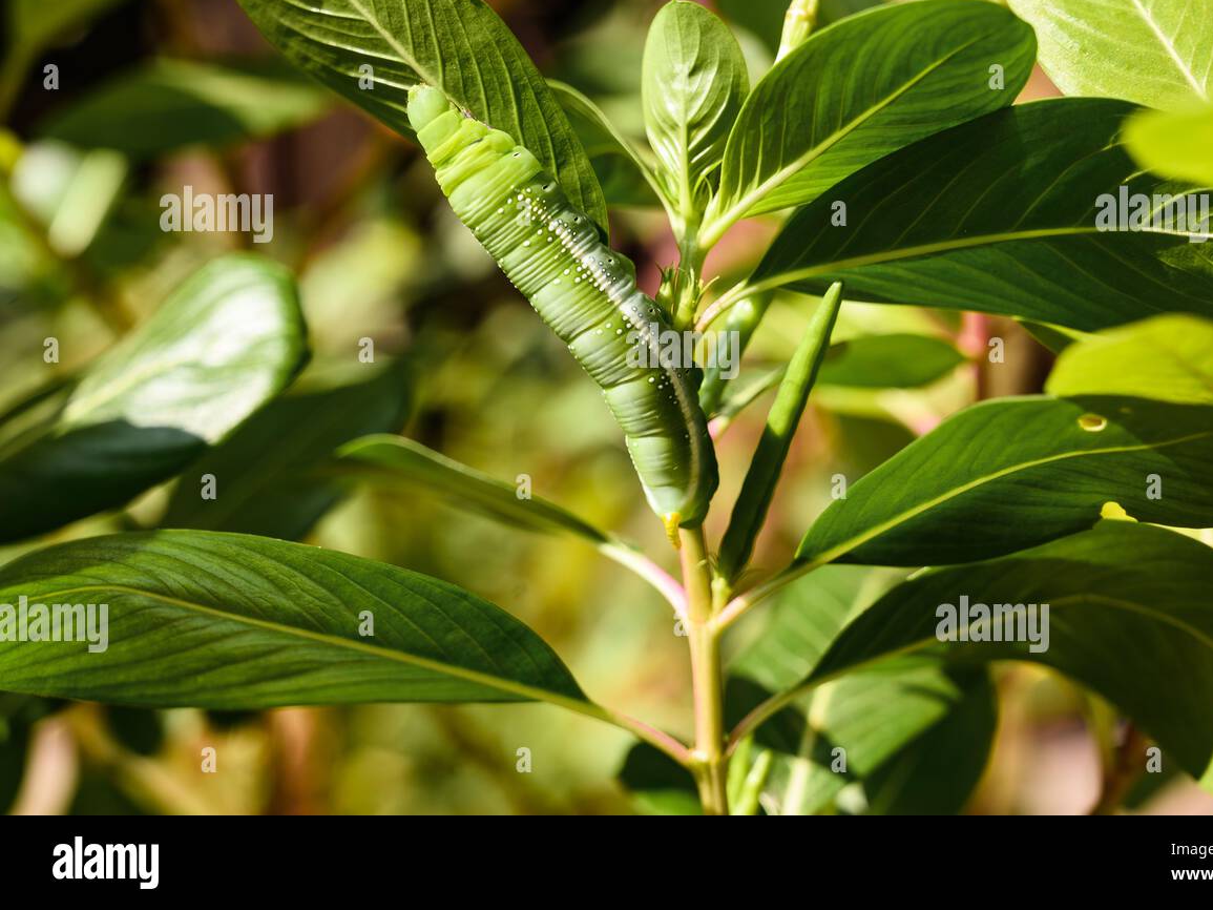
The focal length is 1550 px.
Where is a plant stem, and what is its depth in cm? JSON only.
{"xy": [705, 673], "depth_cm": 18.9}
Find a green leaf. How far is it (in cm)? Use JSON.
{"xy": [1046, 231], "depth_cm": 18.3}
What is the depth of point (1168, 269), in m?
0.180
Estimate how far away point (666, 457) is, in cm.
17.1
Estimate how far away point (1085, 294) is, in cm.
18.4
